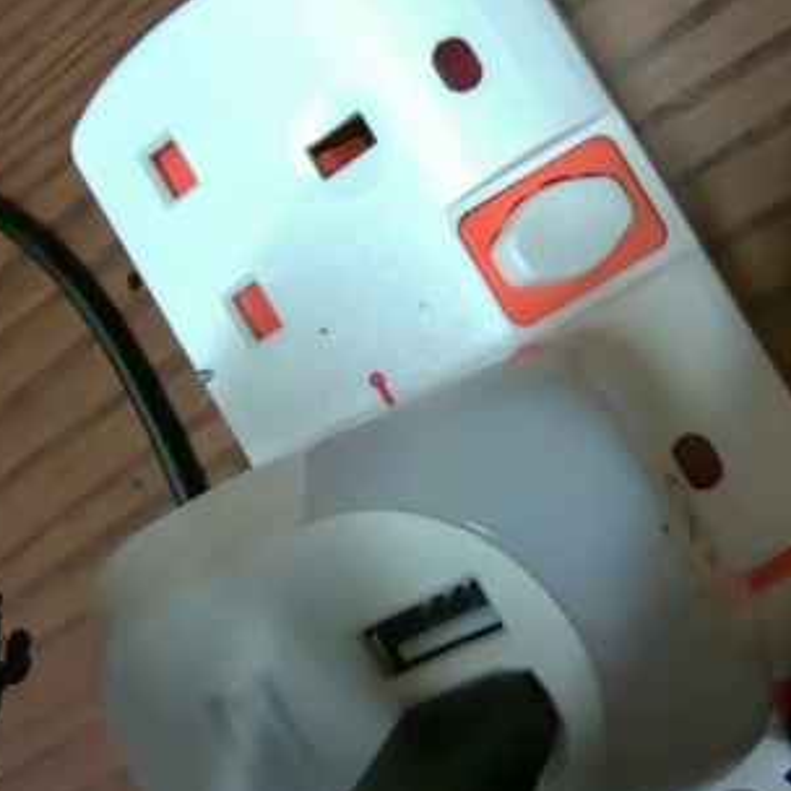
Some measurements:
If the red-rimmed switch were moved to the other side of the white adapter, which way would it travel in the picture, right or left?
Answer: Left
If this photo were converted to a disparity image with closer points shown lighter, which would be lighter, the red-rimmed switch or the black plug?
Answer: The black plug
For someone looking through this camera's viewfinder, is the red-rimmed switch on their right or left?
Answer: Right
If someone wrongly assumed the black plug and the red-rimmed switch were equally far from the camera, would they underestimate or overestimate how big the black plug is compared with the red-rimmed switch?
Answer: Overestimate
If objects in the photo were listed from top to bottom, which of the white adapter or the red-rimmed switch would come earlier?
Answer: The red-rimmed switch
